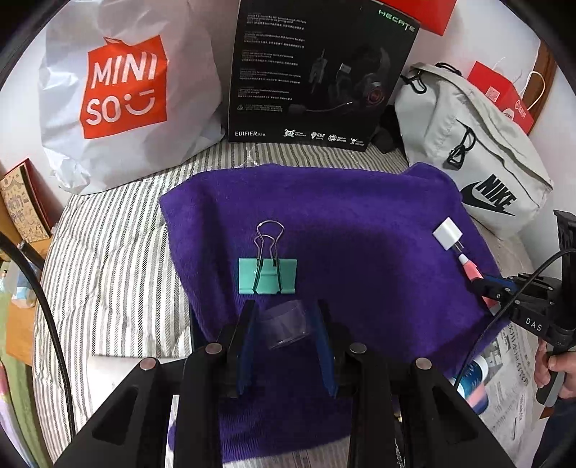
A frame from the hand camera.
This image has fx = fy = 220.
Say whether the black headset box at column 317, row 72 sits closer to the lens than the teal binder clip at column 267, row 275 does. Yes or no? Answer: No.
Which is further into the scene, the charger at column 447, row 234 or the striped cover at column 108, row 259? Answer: The charger.
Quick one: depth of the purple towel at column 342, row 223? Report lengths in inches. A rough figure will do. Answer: 8 inches or so.
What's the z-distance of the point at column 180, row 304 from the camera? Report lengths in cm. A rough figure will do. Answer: Somewhere near 15 centimeters.
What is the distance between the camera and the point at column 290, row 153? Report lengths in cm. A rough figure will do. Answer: About 27 centimeters from the camera.
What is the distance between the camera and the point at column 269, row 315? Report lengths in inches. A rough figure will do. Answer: Close to 5 inches.
